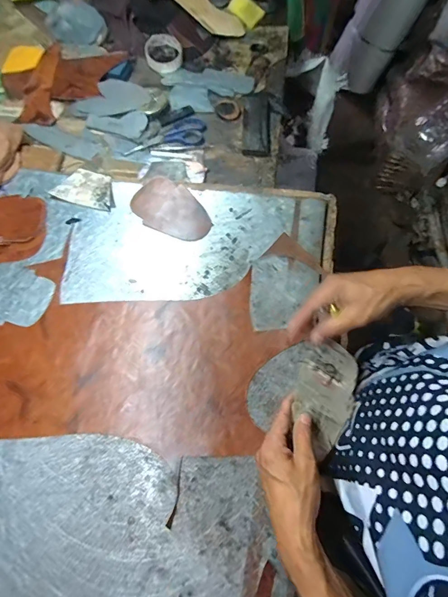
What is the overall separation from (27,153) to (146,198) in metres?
0.278

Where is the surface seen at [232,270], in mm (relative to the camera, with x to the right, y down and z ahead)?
(14, -47, 588)

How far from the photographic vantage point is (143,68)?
0.838 meters

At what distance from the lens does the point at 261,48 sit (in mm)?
868

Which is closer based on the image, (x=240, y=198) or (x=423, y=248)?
(x=240, y=198)

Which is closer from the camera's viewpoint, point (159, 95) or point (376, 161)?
point (159, 95)

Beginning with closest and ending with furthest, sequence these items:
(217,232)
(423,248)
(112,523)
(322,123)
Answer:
1. (112,523)
2. (217,232)
3. (322,123)
4. (423,248)

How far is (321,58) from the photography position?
97.9 centimetres

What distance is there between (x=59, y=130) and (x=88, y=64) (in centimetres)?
18.1

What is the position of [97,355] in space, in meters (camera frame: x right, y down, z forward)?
(-0.192, 0.087, 0.538)

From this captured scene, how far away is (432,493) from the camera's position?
0.895 feet

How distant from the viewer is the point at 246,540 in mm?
444

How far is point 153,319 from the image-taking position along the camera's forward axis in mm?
561

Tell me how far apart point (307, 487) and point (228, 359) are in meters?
0.219

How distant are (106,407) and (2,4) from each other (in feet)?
3.468

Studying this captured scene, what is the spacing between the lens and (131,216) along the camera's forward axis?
64.0 cm

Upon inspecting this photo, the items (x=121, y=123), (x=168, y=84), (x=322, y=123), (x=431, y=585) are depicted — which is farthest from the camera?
(x=322, y=123)

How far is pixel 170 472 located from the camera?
1.567 feet

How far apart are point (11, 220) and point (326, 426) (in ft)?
2.034

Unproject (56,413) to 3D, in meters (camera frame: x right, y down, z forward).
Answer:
(-0.240, 0.165, 0.506)

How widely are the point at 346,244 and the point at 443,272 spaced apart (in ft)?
4.813

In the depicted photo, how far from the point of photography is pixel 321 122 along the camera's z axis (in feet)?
3.367
